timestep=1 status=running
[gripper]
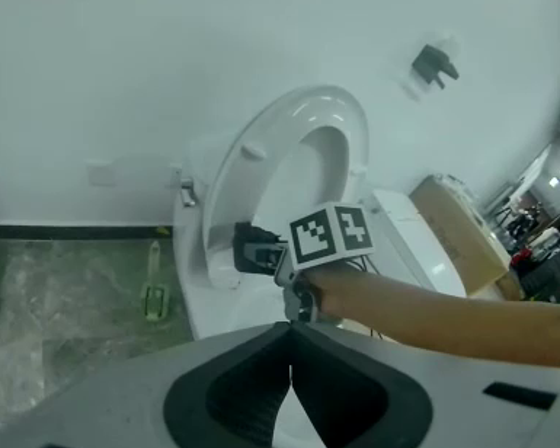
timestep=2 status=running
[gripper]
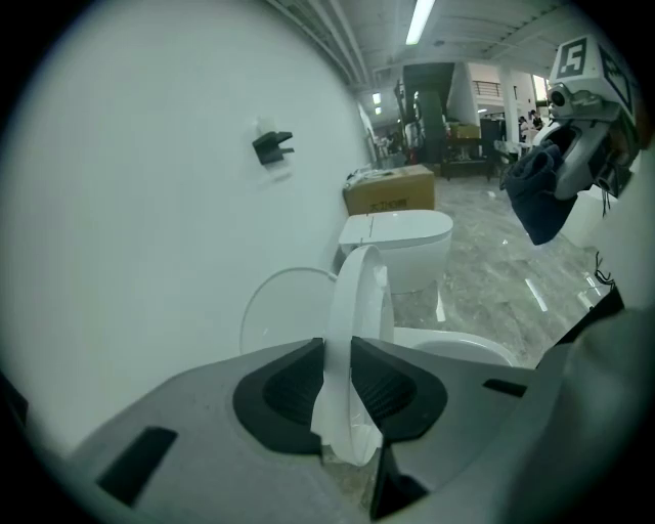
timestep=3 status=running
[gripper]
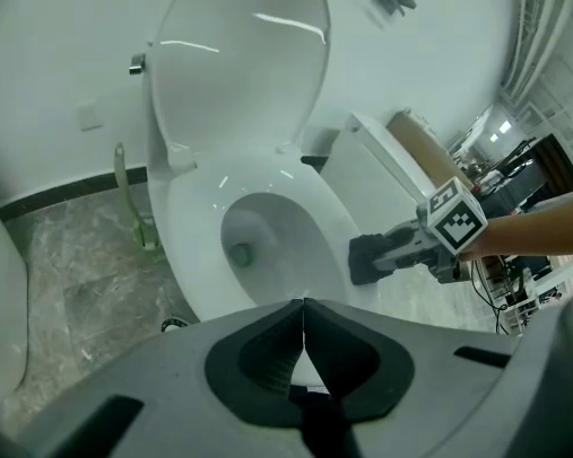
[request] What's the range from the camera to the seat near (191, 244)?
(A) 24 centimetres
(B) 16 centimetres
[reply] (A)
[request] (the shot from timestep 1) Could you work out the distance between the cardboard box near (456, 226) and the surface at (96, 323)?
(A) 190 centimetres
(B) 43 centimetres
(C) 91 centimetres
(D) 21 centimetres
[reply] (A)
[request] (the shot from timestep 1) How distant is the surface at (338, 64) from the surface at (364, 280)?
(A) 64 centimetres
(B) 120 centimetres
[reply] (A)
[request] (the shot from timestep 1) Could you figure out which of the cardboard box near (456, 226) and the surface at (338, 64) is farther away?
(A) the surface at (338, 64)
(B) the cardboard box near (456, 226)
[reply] (B)
